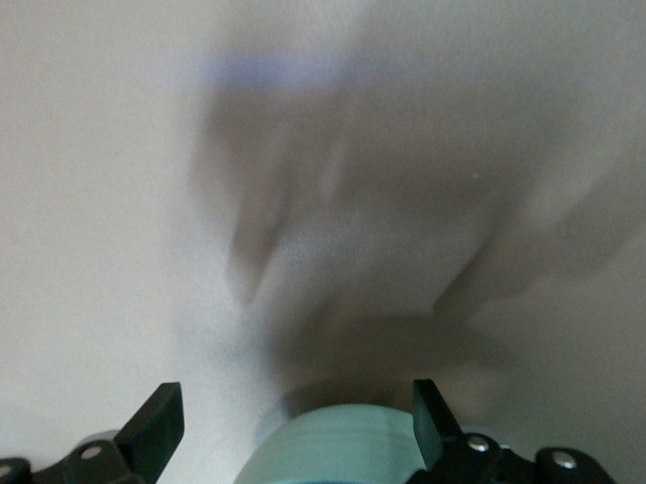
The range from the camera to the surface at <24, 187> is 15.5 cm.
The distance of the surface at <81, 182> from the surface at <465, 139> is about 14.2 cm.
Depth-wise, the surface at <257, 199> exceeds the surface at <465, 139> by 2.1 cm.
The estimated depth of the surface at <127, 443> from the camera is 11.2 cm.
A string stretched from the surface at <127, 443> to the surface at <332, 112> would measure 11.7 cm.
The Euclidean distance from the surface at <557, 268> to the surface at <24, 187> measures 20.9 cm.
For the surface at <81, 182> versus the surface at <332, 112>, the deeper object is the surface at <81, 182>.
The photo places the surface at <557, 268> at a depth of 14.3 cm.
